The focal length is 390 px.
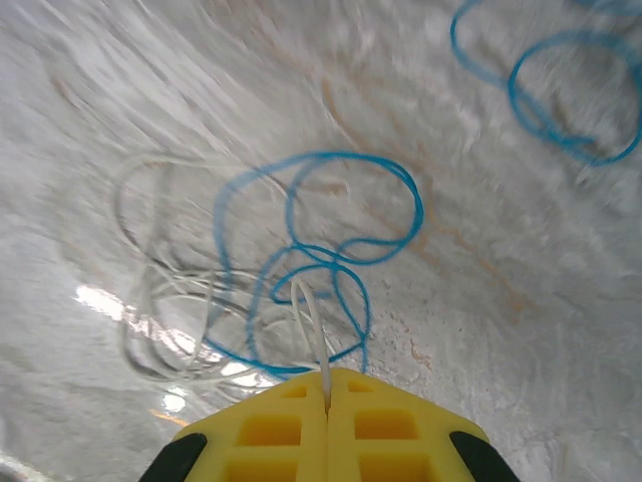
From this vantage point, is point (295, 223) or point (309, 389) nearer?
point (309, 389)

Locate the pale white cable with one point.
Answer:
(316, 321)

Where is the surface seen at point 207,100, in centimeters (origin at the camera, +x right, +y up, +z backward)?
(-5.5, 6.7, -18.5)

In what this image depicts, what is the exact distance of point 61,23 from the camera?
189 millimetres

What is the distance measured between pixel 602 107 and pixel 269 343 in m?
0.185

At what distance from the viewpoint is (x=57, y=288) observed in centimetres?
18.9

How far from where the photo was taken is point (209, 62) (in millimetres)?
185

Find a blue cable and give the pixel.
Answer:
(341, 236)

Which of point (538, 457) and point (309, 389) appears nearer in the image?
point (309, 389)

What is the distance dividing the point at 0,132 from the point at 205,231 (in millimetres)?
114

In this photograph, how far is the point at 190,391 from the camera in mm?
185

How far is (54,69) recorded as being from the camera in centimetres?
19.0

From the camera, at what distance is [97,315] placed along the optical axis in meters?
0.188

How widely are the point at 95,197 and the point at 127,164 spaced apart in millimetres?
23

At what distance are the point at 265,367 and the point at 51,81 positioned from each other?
0.567 ft

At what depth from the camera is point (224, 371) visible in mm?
184

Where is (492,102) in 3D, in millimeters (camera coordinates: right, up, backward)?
(77, 63, -177)

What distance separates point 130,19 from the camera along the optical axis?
0.615ft

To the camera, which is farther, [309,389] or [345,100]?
[345,100]
